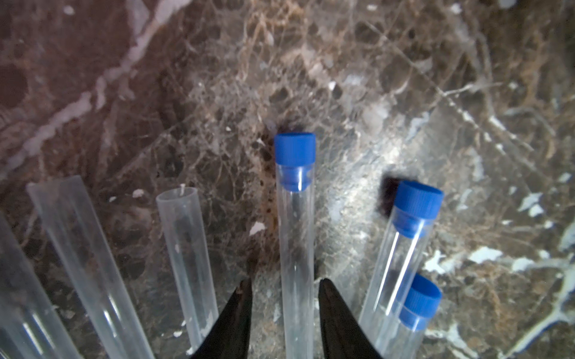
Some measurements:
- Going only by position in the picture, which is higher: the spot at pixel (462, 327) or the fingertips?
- The fingertips are higher in the picture.
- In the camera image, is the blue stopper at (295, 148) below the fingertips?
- No.
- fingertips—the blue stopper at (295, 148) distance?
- About 6.4 centimeters straight-line.
